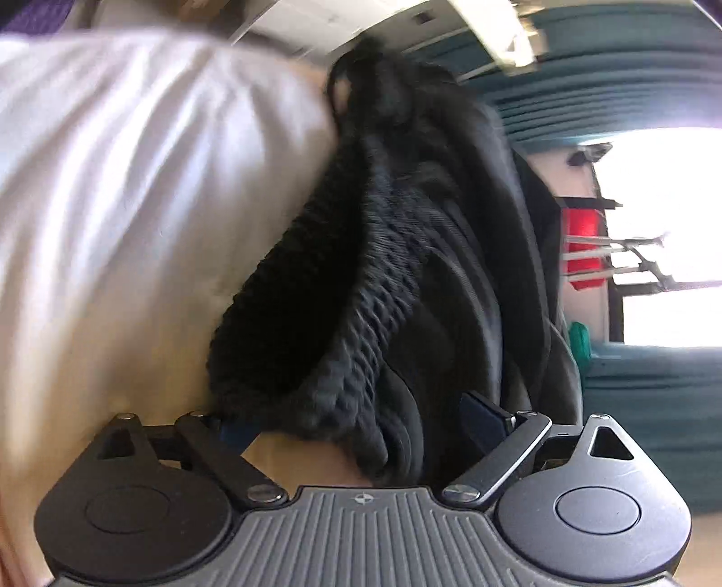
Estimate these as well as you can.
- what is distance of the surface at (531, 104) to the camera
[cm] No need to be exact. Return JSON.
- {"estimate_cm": 136}
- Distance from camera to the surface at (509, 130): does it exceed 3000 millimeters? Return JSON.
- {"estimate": false}
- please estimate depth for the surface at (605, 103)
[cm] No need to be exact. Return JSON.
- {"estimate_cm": 113}
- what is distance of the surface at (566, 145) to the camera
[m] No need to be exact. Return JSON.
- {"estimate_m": 1.38}
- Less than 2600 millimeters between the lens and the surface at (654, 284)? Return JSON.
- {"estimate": true}
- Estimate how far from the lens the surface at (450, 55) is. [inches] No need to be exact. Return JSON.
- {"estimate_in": 58}
